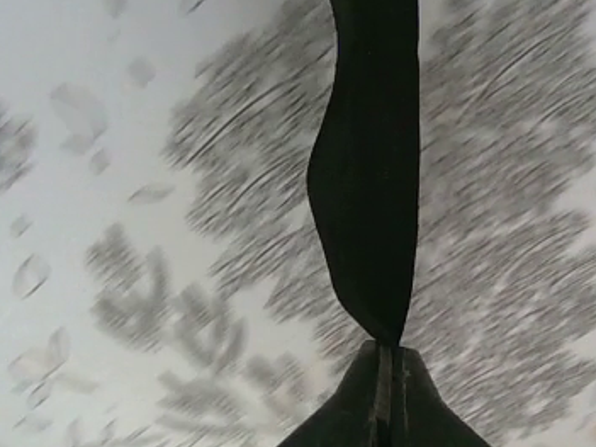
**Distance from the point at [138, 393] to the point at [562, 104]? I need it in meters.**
0.126 m

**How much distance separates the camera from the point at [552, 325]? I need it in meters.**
It's roughly 0.186 m from the lens.

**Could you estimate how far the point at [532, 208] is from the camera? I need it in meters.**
Close to 0.166 m.

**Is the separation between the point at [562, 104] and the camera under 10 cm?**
No.

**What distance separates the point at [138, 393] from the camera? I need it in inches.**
Somewhere near 6.7 in.

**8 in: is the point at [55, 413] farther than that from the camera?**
No.

